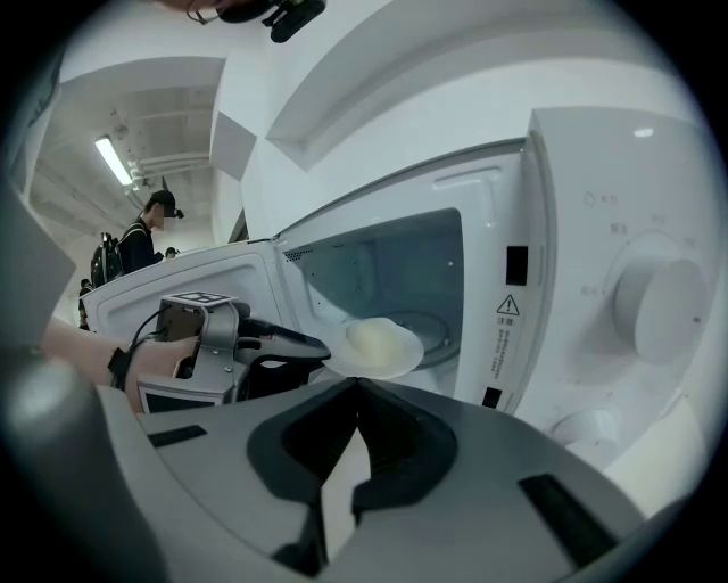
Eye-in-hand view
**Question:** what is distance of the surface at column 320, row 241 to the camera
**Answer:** 21.3 cm

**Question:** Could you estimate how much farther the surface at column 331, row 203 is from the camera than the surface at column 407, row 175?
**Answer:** 5.4 cm

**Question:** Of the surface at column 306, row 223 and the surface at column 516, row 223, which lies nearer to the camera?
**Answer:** the surface at column 516, row 223

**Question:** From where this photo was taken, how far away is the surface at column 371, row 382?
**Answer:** 9.8 cm

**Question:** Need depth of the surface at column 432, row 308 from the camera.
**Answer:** 34.1 cm

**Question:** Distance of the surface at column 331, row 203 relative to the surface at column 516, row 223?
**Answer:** 14.9 cm

